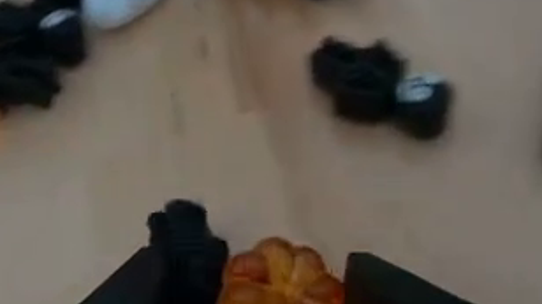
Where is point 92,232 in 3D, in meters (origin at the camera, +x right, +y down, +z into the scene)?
(-0.041, 0.018, 0.127)

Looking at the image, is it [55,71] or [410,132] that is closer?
[410,132]

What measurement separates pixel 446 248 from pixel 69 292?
0.08 meters

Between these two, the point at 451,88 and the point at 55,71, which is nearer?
the point at 451,88

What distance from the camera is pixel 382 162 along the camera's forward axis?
126mm

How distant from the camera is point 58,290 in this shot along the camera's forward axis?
0.12 m

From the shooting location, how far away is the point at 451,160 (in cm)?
12.4

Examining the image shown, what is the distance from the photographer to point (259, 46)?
15.2 centimetres

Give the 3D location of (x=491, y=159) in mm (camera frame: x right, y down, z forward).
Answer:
(46, 2, 122)

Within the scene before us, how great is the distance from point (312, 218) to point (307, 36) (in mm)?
54

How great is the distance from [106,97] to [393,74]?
7.4cm

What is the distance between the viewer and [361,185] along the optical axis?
0.12 m

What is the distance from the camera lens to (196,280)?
10.3cm

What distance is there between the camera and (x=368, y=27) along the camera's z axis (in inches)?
5.89

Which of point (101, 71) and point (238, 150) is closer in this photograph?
point (238, 150)

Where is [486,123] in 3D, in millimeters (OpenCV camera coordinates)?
(47, -6, 128)

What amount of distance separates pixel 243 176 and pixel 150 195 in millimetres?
22

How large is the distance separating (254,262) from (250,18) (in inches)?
3.17

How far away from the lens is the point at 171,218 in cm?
11.2

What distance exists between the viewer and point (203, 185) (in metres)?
0.13

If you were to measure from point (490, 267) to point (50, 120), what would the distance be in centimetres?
11.2
